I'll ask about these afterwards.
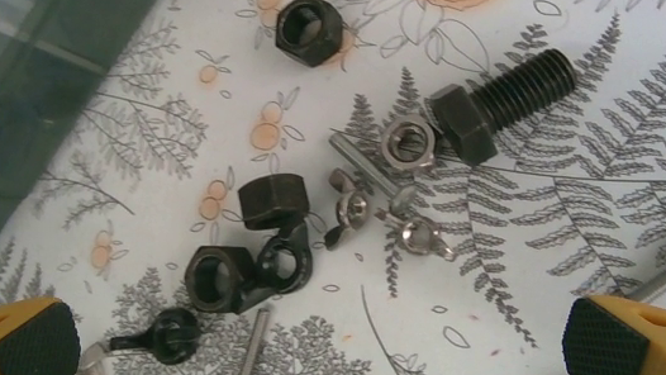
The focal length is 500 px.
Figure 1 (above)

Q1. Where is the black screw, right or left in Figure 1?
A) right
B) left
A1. A) right

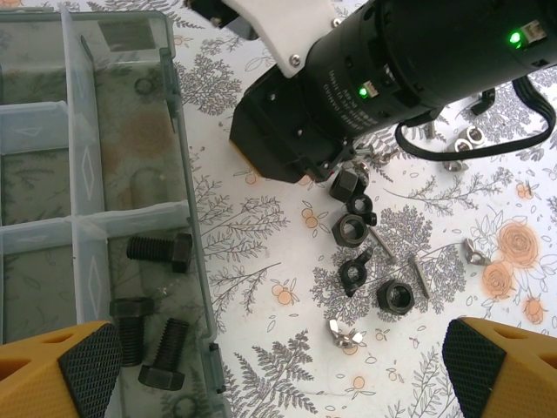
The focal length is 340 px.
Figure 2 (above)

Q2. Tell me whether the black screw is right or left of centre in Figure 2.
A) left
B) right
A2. A) left

